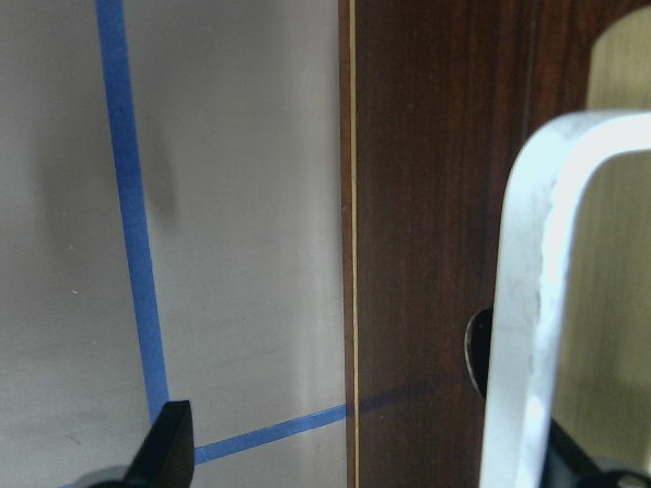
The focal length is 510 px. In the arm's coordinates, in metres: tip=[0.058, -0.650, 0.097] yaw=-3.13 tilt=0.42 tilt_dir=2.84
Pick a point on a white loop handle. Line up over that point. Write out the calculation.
White loop handle: pixel (537, 290)
Going straight down, the gripper lands at: (249, 300)
Offset right in the picture ≈ 0.025 m
Offset up in the picture ≈ 0.052 m
Picture right, in the arm's axes = (cos(yaw), sin(yaw)) = (cos(-3.13), sin(-3.13)) = (-1.000, -0.012)
Picture up, in the arm's axes = (-sin(yaw), cos(yaw)) = (0.012, -1.000)
Move = offset right × picture right + offset up × picture up = 0.025 × (-1.000, -0.012) + 0.052 × (0.012, -1.000) = (-0.024, -0.052) m
Target = tip + move = (0.058, -0.650) + (-0.024, -0.052) = (0.034, -0.702) m
Distance to move = √((-0.024)² + (-0.052)²) = 0.057 m
Already lined up (within 0.02 m)? 0.057 ≥ 0.02, so no
